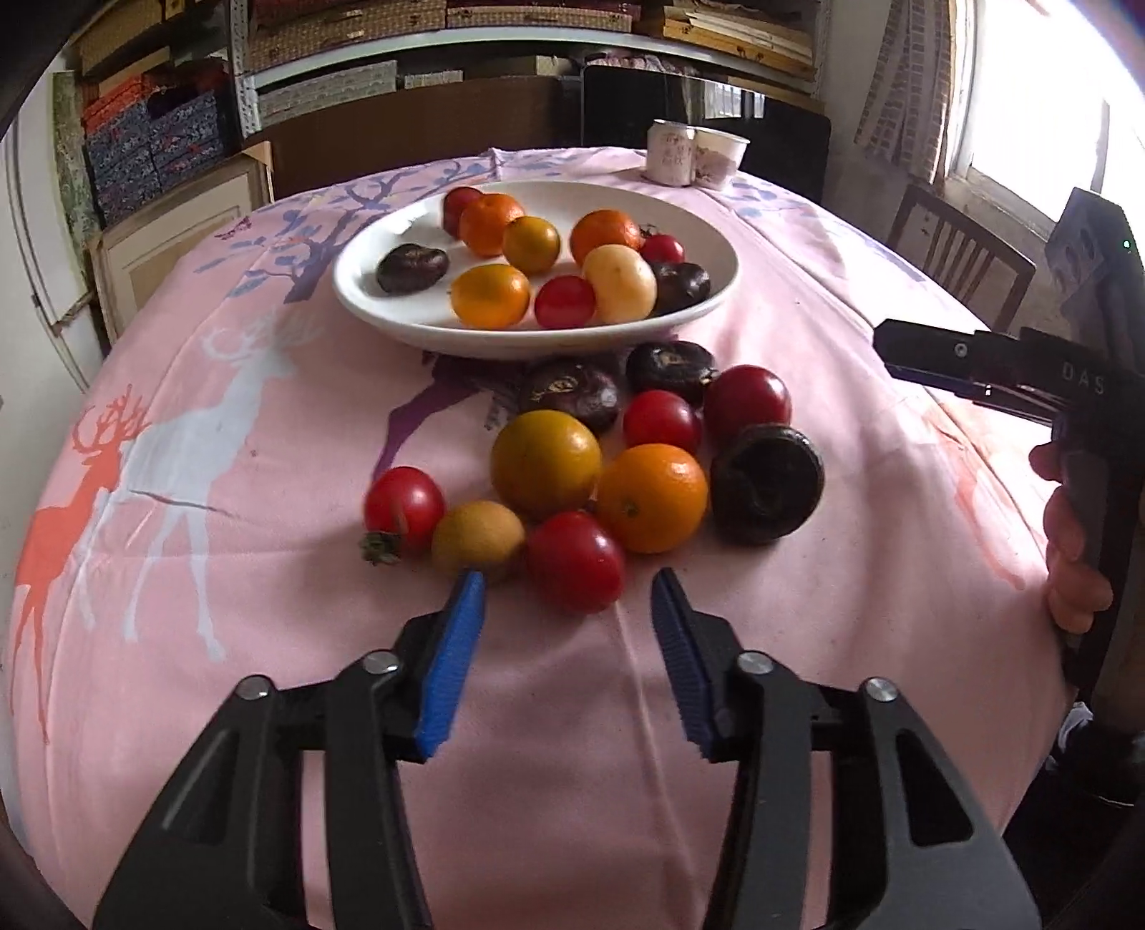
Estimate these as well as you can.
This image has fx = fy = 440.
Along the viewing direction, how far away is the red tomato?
Estimated at 11.8 cm.
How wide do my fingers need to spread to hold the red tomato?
Roughly 3.1 cm.
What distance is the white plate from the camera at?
Estimated at 19.2 cm.
